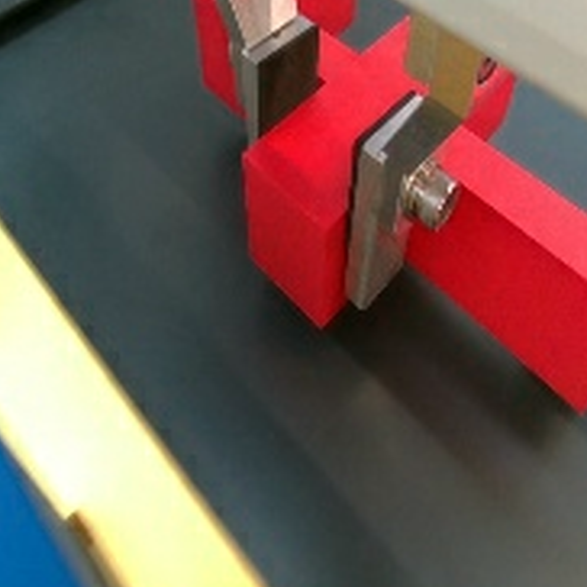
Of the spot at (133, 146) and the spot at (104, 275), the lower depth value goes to the spot at (104, 275).
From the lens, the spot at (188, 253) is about 7 inches away.
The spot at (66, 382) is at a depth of 3 inches.
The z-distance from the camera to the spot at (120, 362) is 6 inches.
